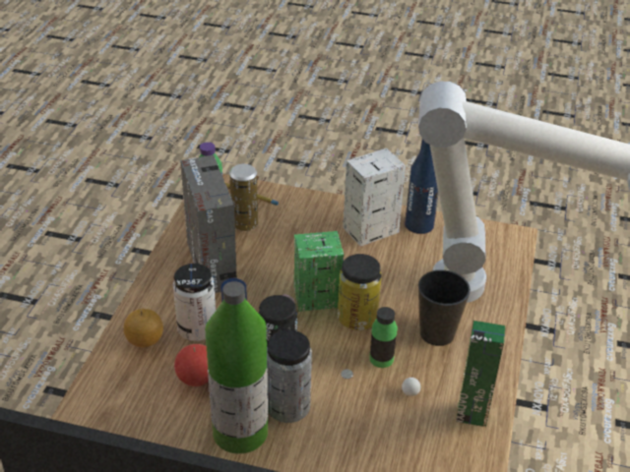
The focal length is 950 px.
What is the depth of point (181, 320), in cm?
163.6
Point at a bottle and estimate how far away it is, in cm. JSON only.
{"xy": [421, 193], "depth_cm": 183.9}
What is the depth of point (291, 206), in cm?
196.3
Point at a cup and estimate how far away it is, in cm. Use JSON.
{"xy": [438, 316], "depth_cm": 161.0}
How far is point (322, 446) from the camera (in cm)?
149.7
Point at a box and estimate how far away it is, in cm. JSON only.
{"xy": [317, 269], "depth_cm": 166.8}
